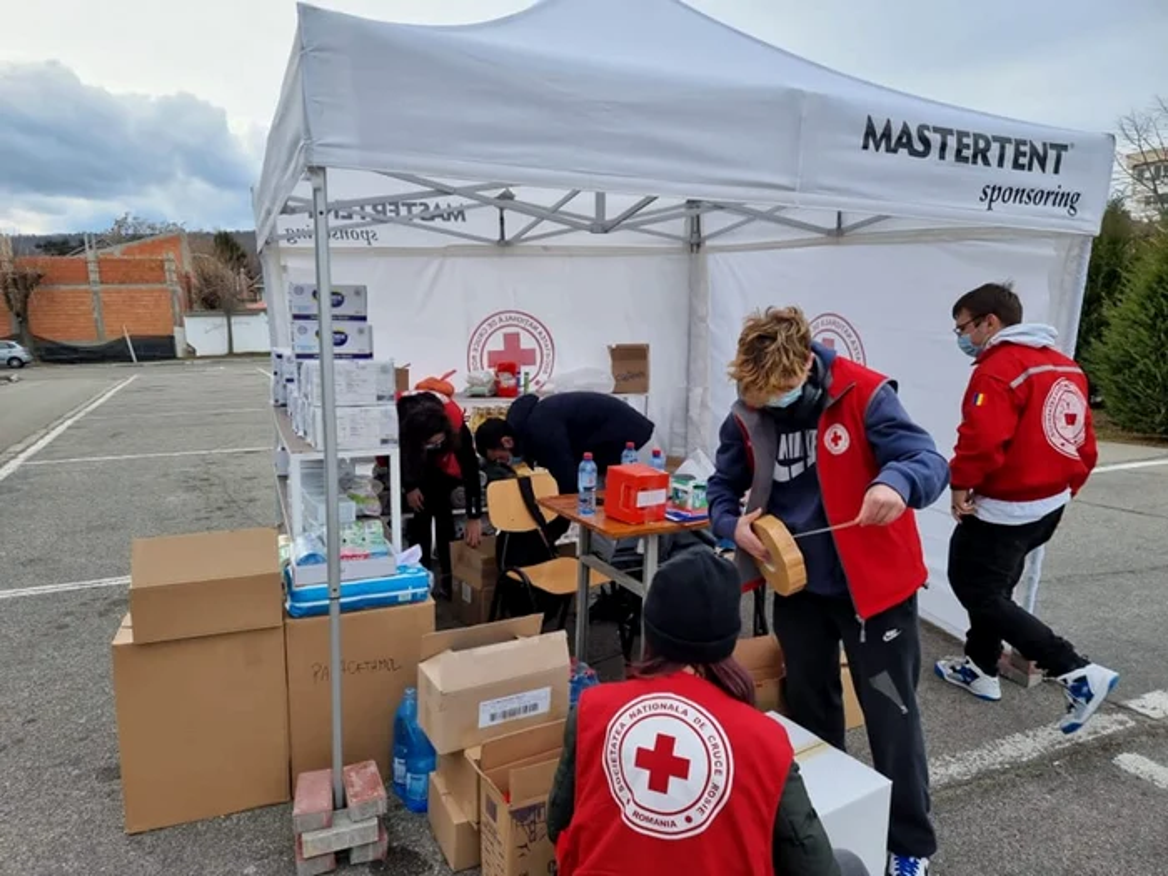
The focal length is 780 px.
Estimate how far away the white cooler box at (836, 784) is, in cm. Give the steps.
Opposite edges: (768, 712), (885, 875)
Physical size ≈ 47.2 cm
Size in the image = √((885 - 768)² + (875 - 712)²) = 201 px
Distance from the camera = focal length · physical size / size in the image = 780 · 47.2 / 201 = 183.2 cm
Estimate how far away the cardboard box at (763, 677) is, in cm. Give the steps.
Opposite edges: (757, 636), (766, 711)
Physical size ≈ 23.9 cm
Size in the image = √((766 - 757)² + (711 - 636)²) = 76 px
Distance from the camera = focal length · physical size / size in the image = 780 · 23.9 / 76 = 245.3 cm
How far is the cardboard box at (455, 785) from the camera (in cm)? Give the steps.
Opposite edges: (477, 746), (476, 825)
Physical size ≈ 21.8 cm
Size in the image = √((477 - 476)² + (825 - 746)²) = 79 px
Distance from the camera = focal length · physical size / size in the image = 780 · 21.8 / 79 = 215.2 cm
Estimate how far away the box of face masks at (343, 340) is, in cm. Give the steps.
Opposite edges: (291, 338), (372, 339)
Physical size ≈ 34.9 cm
Size in the image = √((372 - 291)² + (339 - 338)²) = 81 px
Distance from the camera = focal length · physical size / size in the image = 780 · 34.9 / 81 = 336.1 cm
